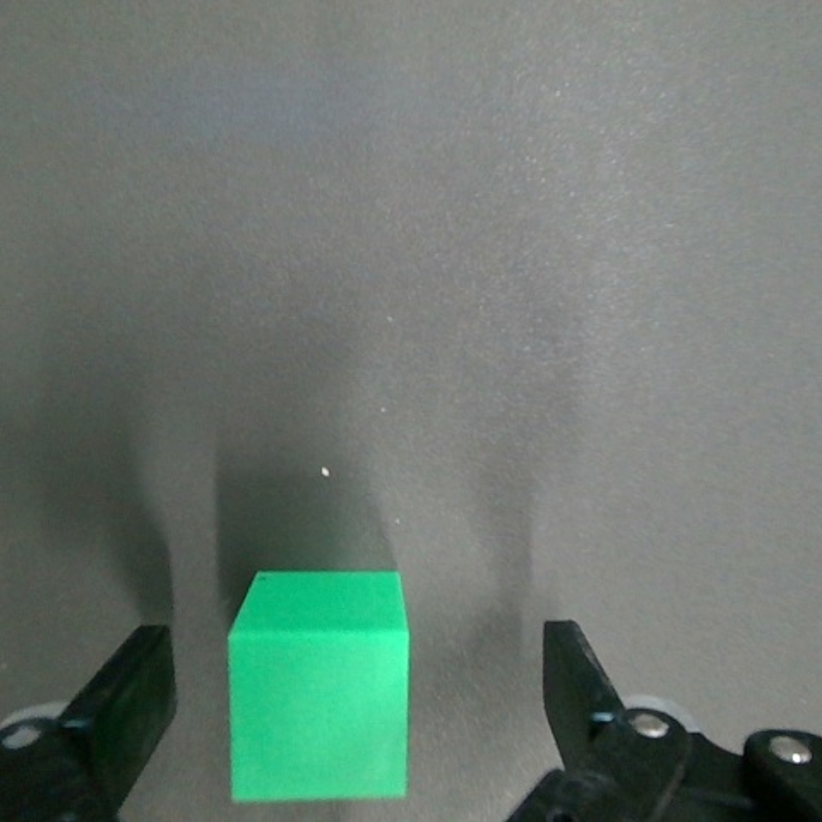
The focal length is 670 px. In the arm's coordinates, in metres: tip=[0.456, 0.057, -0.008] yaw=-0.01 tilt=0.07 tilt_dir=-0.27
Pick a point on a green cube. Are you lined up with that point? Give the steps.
Green cube: at (319, 637)
Where the gripper would land: (361, 669)
Error right in the image ≈ -0.006 m
Error up in the image ≈ 0.026 m
Image right, in the arm's axes = (cos(yaw), sin(yaw)) = (cos(-0.01), sin(-0.01)) = (1.000, -0.010)
Image up, in the arm's axes = (-sin(yaw), cos(yaw)) = (0.010, 1.000)
Move = error right · image right + error up · image up = -0.006 · (1.000, -0.010) + 0.026 · (0.010, 1.000) = (-0.006, 0.026) m
Goal = tip + move = (0.456, 0.057) + (-0.006, 0.026) = (0.450, 0.083) m
Distance to move = √((-0.006)² + 0.026²) = 0.027 m
Lined up (within 0.02 m)? 0.027 ≥ 0.02, so no
